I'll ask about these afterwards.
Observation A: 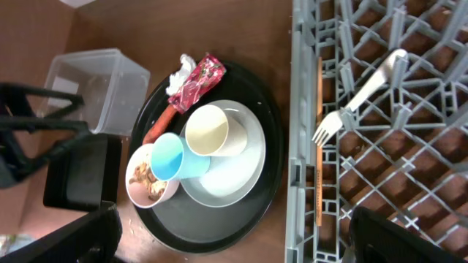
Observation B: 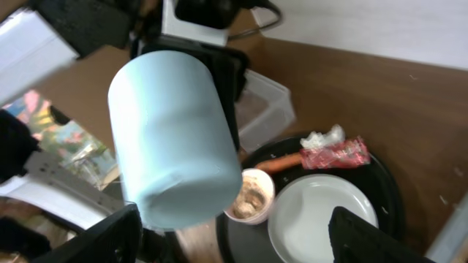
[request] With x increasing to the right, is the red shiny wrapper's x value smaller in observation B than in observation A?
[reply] No
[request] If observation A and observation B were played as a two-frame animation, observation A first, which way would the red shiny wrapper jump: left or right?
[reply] Right
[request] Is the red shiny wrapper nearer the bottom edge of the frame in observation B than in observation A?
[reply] Yes
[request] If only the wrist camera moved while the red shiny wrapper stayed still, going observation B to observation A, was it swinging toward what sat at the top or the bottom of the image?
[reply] The bottom
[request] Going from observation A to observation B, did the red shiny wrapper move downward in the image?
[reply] Yes
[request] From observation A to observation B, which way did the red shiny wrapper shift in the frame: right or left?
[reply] Right
